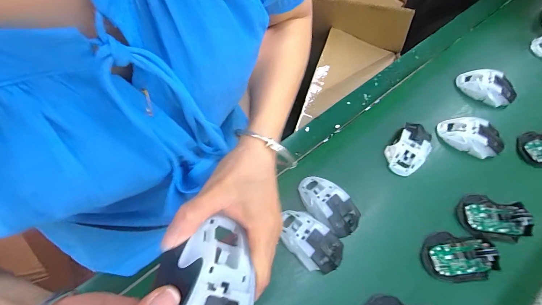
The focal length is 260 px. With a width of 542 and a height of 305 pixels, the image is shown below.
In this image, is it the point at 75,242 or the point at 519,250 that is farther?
the point at 519,250

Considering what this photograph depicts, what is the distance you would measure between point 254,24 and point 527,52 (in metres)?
0.813

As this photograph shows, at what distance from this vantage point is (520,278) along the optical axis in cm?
59.2

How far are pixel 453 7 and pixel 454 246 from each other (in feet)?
2.487

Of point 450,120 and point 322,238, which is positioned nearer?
point 322,238

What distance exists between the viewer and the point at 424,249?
1.404ft

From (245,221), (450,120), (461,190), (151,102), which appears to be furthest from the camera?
(450,120)

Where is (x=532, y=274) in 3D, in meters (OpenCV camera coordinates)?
(0.575, 0.267, 0.576)

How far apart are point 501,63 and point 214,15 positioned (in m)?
0.894

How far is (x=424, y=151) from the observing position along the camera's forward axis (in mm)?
473

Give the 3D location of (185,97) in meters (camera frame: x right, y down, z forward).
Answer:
(-0.059, -0.039, 0.183)

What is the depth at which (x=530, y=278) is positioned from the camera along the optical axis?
0.577 m

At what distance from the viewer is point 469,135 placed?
1.607 feet

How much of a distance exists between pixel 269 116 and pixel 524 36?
0.851 meters

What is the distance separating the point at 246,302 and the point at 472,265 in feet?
1.333

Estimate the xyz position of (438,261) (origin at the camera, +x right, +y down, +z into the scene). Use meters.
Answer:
(0.264, 0.172, 0.414)

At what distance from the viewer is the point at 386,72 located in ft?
1.962

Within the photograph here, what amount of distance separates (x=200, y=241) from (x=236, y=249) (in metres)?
0.029

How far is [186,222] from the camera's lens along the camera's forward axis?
0.602 ft

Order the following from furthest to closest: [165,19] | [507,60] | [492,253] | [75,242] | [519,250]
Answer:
[507,60] > [519,250] > [492,253] > [75,242] > [165,19]

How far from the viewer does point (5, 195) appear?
5.12 inches

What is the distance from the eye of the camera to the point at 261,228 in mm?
201

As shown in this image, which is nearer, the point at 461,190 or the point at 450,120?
the point at 461,190
